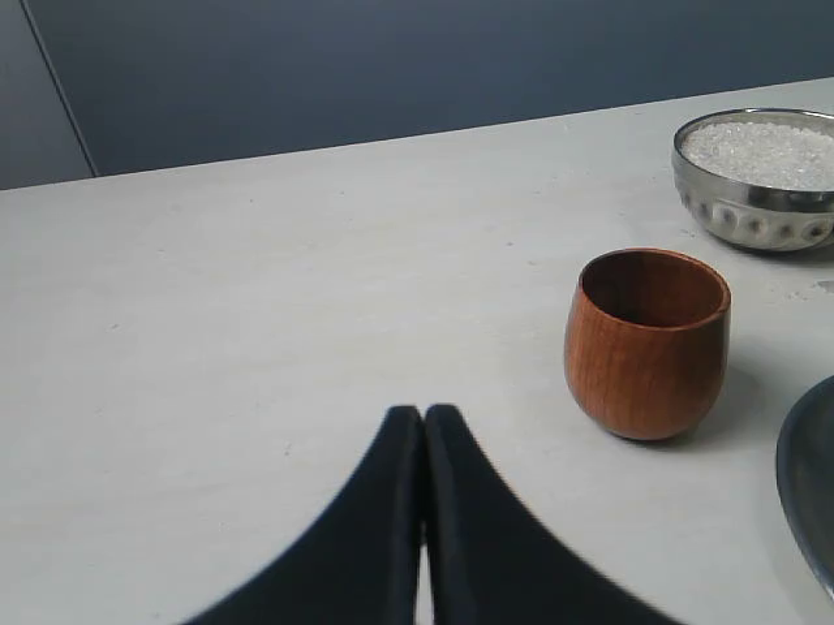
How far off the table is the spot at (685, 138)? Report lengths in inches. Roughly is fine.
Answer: 2 inches.
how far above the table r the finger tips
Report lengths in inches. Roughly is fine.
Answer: 6 inches.
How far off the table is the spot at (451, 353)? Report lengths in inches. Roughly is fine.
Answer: 0 inches.
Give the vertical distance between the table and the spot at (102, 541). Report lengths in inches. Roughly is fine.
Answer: 0 inches.
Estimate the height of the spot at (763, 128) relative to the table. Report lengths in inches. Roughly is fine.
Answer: 2 inches.
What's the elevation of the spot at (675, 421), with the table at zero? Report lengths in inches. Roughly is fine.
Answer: 1 inch.
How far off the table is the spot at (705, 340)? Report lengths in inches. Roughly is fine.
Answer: 3 inches.
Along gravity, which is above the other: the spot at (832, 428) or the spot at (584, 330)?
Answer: The spot at (584, 330).
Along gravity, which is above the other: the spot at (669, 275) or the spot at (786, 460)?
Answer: The spot at (669, 275).
